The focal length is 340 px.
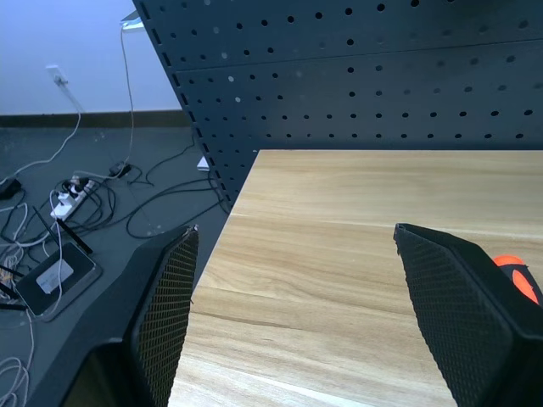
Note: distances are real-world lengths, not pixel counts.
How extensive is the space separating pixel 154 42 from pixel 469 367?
396mm

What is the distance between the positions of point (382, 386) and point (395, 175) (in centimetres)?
19.1

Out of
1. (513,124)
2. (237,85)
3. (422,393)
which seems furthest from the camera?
(237,85)

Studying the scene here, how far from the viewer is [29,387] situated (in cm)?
110.1

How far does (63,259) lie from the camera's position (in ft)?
4.735

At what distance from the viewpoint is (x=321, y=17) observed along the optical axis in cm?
28.2

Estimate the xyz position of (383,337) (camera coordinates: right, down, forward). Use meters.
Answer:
(0.076, 0.090, 0.227)

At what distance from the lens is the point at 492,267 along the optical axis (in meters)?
0.070

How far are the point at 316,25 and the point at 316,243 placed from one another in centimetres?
19.0

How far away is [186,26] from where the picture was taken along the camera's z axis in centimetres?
33.0

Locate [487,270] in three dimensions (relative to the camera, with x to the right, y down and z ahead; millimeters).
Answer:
(45, 14, 69)

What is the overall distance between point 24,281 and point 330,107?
158.1cm

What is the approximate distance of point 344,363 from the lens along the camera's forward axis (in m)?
0.223

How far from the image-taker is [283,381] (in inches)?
8.88

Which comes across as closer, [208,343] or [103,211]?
[208,343]

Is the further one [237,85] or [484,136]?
[237,85]

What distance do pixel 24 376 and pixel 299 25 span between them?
1.417m

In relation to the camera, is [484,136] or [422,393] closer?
[422,393]

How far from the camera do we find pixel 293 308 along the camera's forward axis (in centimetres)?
25.9

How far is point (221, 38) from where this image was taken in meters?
0.327

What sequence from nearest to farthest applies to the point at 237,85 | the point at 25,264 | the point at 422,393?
1. the point at 422,393
2. the point at 237,85
3. the point at 25,264

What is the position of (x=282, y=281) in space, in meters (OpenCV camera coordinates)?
(0.010, 0.063, 0.278)

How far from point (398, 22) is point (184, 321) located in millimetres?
278
